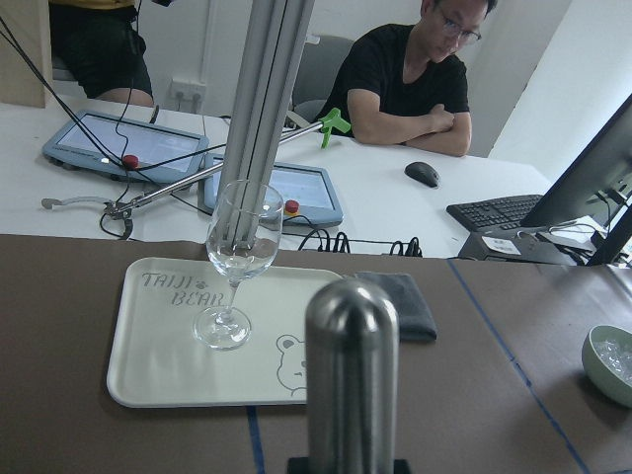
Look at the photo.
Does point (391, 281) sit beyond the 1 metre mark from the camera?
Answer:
Nope.
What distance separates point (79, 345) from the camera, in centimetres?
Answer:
49.8 centimetres.
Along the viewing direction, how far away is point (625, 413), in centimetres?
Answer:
64.7 centimetres.
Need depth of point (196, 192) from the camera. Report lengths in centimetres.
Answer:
97.5 centimetres.
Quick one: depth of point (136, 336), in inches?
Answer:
20.7 inches.
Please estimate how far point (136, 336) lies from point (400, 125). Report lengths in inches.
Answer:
44.7 inches.
